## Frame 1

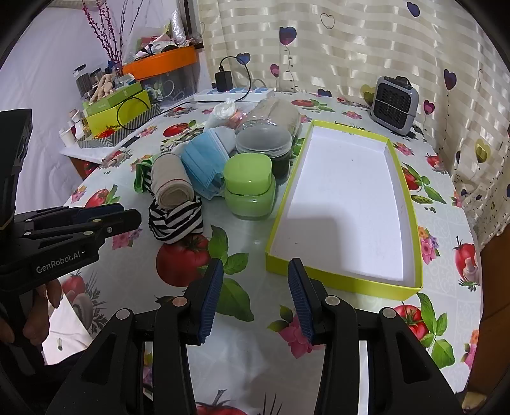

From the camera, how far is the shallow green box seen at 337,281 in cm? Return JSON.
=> {"result_cm": 15.0}
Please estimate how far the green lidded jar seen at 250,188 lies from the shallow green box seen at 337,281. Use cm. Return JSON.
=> {"result_cm": 11.6}
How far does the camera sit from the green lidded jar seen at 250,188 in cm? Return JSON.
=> {"result_cm": 18.6}
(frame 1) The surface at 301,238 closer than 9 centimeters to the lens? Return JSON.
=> {"result": false}
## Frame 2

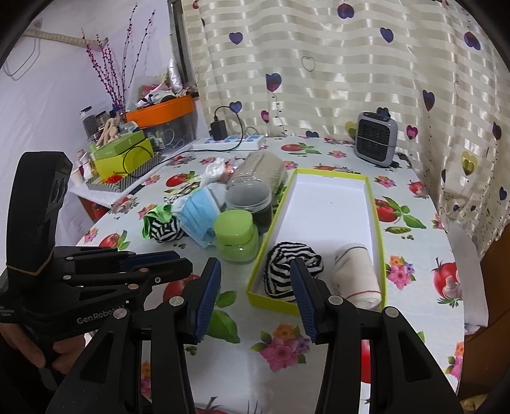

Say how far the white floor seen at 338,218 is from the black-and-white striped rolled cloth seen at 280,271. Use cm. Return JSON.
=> {"result_cm": 15.6}
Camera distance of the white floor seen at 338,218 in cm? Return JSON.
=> {"result_cm": 30.7}
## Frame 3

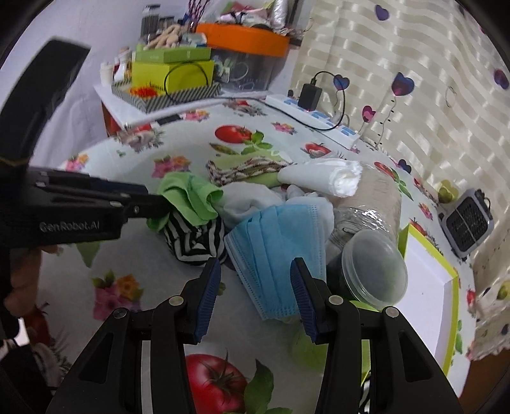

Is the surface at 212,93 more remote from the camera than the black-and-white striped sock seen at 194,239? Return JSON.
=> {"result": true}
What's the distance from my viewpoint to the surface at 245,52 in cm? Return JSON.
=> {"result_cm": 39.5}
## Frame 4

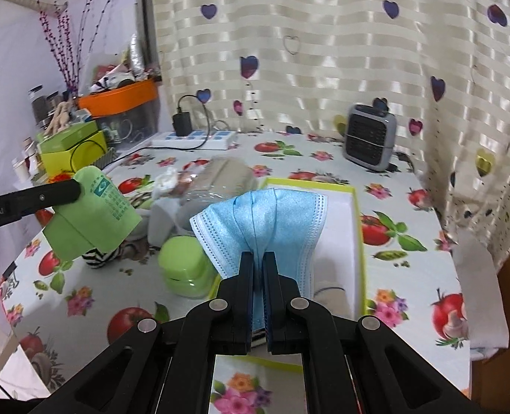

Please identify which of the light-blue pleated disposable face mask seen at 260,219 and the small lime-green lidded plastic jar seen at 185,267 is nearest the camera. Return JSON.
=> {"result": "light-blue pleated disposable face mask"}
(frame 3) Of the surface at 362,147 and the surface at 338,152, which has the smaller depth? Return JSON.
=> {"result": "surface at 338,152"}
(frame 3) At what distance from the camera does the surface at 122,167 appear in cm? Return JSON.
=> {"result_cm": 22.8}
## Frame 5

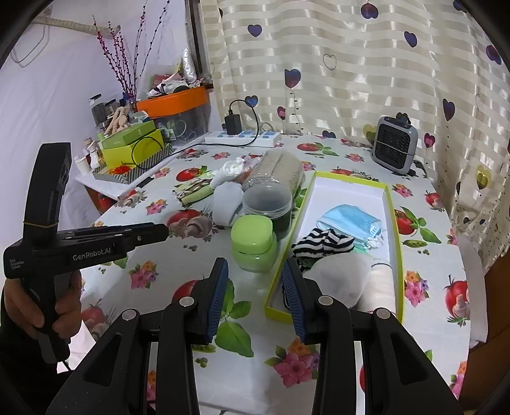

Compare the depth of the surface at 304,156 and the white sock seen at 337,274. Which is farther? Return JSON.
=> {"result": "surface at 304,156"}
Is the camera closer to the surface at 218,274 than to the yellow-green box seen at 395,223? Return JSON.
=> {"result": true}
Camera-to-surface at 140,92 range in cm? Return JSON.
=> {"result_cm": 58.8}
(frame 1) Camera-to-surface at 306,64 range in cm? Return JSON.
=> {"result_cm": 45.4}
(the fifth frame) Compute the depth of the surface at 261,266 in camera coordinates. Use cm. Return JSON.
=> {"result_cm": 23.7}
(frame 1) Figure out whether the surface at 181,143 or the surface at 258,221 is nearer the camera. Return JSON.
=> {"result": "surface at 258,221"}
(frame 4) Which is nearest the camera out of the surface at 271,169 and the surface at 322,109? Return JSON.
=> {"result": "surface at 271,169"}
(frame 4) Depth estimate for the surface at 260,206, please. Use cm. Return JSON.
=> {"result_cm": 13.4}
